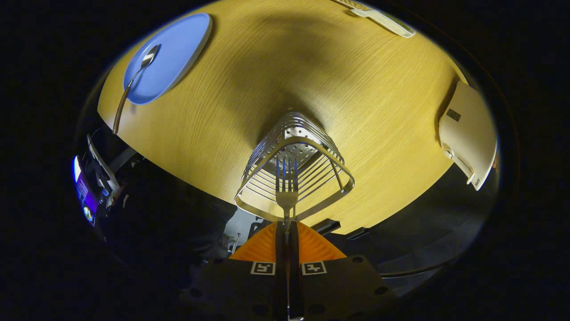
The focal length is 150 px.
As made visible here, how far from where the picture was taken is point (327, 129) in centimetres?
18.2

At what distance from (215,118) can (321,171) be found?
0.583ft

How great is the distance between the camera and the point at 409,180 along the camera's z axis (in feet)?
0.79

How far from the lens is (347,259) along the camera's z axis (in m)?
0.06

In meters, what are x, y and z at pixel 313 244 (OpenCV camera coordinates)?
(0.019, 0.068, 0.095)

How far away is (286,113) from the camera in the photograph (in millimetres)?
169

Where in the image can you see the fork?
(286, 185)

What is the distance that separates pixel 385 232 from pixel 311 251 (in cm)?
42.8

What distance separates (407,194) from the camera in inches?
10.69

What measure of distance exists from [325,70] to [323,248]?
0.20m

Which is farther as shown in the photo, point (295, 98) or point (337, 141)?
point (337, 141)

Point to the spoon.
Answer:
(149, 57)

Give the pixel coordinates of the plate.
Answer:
(178, 48)

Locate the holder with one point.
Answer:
(295, 167)

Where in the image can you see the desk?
(311,76)

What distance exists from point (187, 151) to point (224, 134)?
0.09 meters

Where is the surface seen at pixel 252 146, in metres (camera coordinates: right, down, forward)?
(-0.051, -0.033, 0.201)

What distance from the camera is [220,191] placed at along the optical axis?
258 mm

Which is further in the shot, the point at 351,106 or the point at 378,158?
the point at 378,158

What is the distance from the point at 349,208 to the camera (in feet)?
0.95

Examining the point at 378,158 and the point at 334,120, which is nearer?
the point at 334,120

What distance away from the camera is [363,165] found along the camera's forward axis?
0.709 feet
